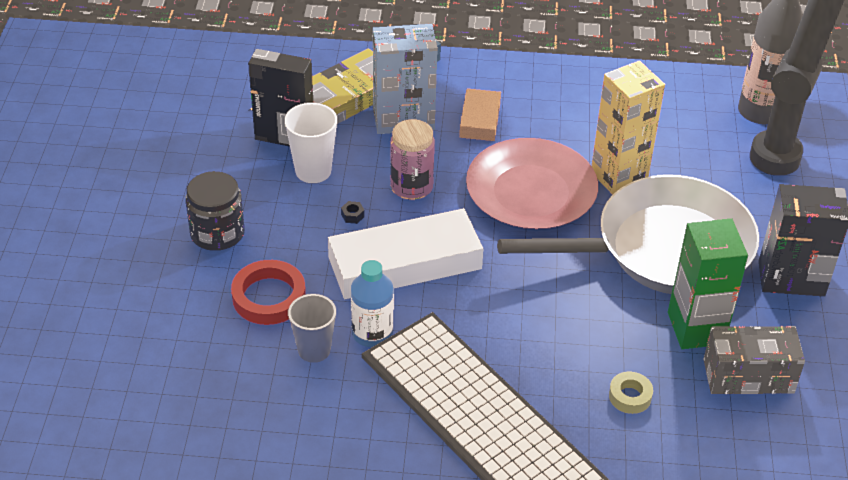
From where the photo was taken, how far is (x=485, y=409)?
77.02 inches

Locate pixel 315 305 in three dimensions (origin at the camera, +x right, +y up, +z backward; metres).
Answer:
(-0.154, -0.093, -2.020)

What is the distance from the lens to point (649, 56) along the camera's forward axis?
406.3 centimetres

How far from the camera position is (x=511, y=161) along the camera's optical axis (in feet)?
7.626

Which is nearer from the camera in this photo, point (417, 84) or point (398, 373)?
point (398, 373)

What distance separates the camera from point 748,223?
2.193 m

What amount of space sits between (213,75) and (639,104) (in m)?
0.766

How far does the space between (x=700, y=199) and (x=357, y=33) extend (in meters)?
2.033

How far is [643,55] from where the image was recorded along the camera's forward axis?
4.065 meters

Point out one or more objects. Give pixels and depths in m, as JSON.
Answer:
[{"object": "box", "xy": [409, 250], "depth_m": 2.127}]

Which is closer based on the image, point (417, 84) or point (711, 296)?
point (711, 296)

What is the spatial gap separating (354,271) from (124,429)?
0.402m

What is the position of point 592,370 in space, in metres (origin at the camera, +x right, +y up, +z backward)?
(0.240, -0.186, -2.030)

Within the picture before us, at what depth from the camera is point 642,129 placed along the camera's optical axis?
2205mm

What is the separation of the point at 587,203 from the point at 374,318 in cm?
43.5

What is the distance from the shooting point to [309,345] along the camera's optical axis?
6.547 feet

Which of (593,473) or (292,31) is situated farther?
(292,31)

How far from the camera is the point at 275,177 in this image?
2298 millimetres
